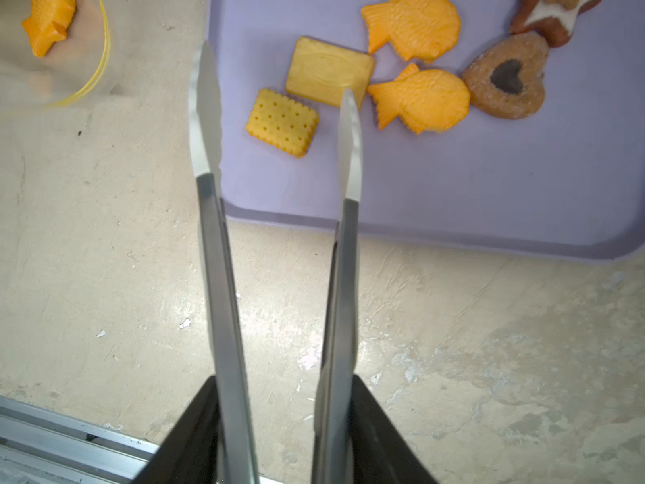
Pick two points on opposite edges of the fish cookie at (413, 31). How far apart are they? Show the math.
Actual size ≈ 5.8 cm
Edges: (368, 31), (459, 31)
Size in the image = 459 - 368 = 91 px
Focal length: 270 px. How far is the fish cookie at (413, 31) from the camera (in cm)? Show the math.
Depth = focal length * actual size / size in the image = 270 * 5.8 / 91 = 17.2 cm
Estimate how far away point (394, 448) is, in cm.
6.4
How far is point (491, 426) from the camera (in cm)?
21.0
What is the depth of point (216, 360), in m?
0.082
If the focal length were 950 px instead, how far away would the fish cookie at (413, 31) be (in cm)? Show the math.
Depth = focal length * actual size / size in the image = 950 * 5.8 / 91 = 60.5 cm
